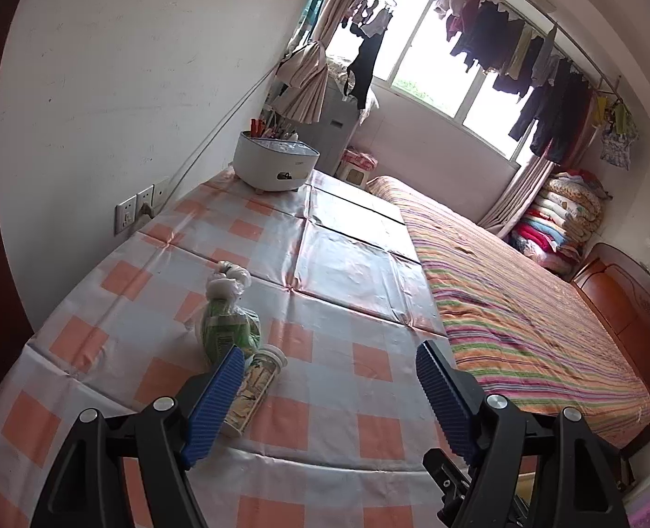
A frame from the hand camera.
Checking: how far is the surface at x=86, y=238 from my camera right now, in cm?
48 centimetres
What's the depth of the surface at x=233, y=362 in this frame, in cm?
11 centimetres
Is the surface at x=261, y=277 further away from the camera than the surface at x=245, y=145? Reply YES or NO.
NO
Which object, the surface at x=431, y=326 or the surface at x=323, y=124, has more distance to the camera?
The surface at x=323, y=124
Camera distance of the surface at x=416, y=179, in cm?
261 centimetres
